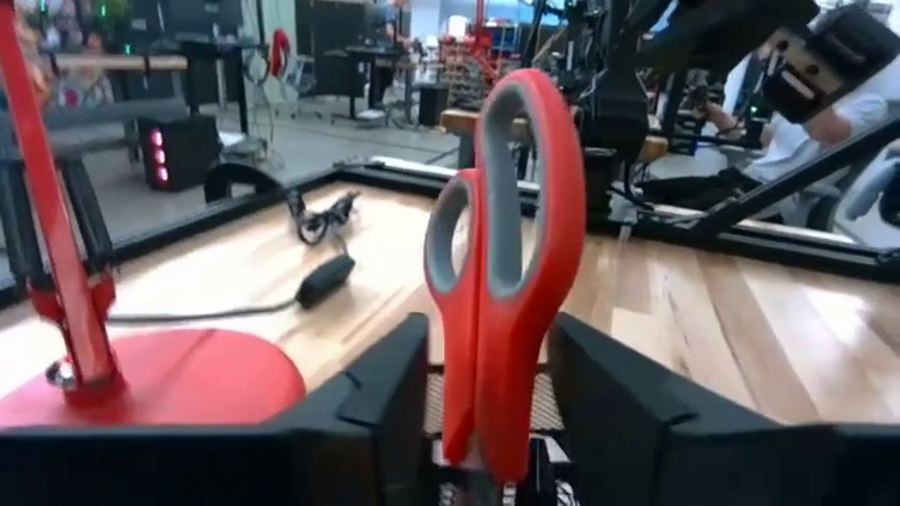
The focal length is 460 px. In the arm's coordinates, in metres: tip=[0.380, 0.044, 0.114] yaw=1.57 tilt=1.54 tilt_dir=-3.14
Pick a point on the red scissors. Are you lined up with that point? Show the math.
Red scissors: pixel (498, 301)
Where the gripper would land if lowered vertically: (495, 336)
Error right in the image ≈ -0.001 m
Error up in the image ≈ -0.007 m, ignoring height (the point only appears above the landing spot because of the viewpoint)
Image right, in the arm's axes = (cos(yaw), sin(yaw)) = (cos(1.57), sin(1.57)) = (0.001, 1.000)
Image up, in the arm's axes = (-sin(yaw), cos(yaw)) = (-1.000, 0.001)
Move = error right × image right + error up × image up = -0.001 × (0.001, 1.000) + (-0.007) × (-1.000, 0.001) = (0.007, -0.001) m
Goal = tip + move = (0.380, 0.044) + (0.007, -0.001) = (0.387, 0.043) m
Distance to move = √(0.007² + (-0.001)²) = 0.007 m
Lined up (within 0.02 m)? 0.007 < 0.02, so yes
